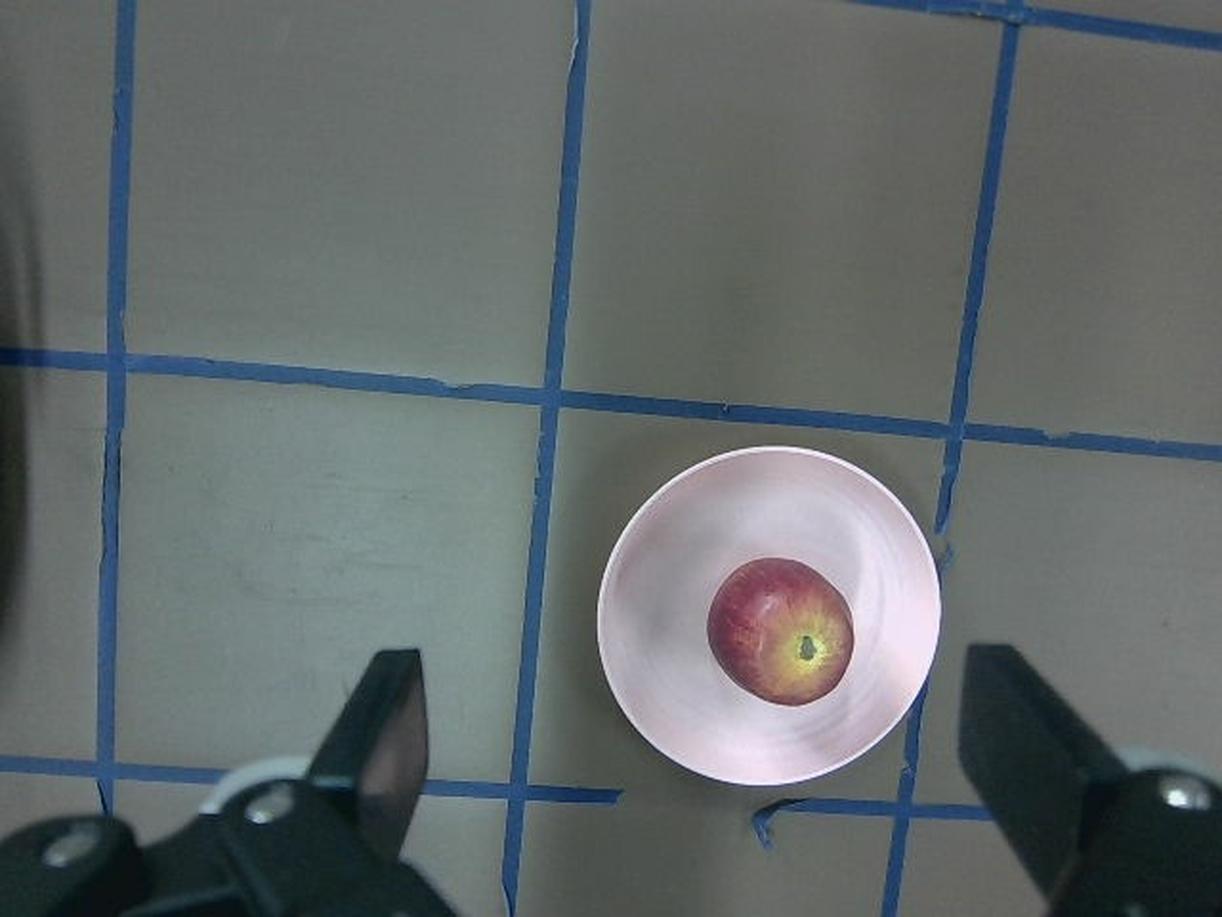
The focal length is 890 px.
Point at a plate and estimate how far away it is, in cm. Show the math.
Location: (659, 575)
Edge pixels: (598, 617), (940, 617)
Apparent size = 940 - 598 = 342 px
True size ≈ 19.6 cm
Depth = focal length · true size / apparent size = 890 · 19.6 / 342 = 51.0 cm
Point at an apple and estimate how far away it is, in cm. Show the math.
Location: (779, 631)
Edge pixels: (721, 590), (843, 672)
Apparent size = √((843 - 721)² + (672 - 590)²) = 147 px
True size ≈ 7.6 cm
Depth = focal length · true size / apparent size = 890 · 7.6 / 147 = 46.0 cm
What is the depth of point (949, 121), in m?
0.506
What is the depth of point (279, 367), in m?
0.494
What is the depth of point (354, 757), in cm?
11.2
